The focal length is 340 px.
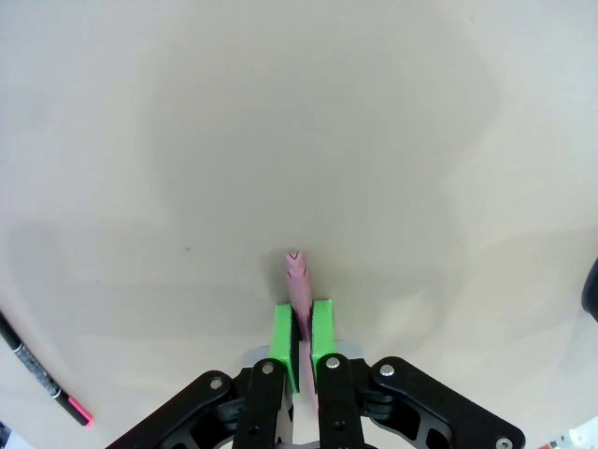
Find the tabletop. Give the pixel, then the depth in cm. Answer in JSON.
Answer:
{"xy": [281, 112], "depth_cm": 11.2}

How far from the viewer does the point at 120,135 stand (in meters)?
0.114

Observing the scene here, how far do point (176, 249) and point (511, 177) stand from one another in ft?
0.486

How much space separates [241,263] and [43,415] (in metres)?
0.309

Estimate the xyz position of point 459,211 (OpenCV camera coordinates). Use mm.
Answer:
(67, -9, 133)

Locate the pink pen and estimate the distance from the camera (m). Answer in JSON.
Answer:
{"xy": [297, 271], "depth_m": 0.138}

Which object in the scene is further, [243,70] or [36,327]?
[36,327]

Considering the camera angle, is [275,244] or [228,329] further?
[228,329]

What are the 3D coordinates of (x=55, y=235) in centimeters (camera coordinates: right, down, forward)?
(-11.9, 0.1, 13.5)

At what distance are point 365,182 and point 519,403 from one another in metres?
0.263

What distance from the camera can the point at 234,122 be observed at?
113 millimetres

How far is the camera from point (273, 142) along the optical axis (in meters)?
0.118

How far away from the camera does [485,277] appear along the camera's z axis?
152mm

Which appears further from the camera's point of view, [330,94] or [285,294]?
[285,294]

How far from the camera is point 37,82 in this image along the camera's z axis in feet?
0.324

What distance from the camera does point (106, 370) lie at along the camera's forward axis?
0.612 ft

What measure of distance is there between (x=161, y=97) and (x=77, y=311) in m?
0.131

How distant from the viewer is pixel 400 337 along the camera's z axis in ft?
0.560

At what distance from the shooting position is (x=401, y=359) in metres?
0.106
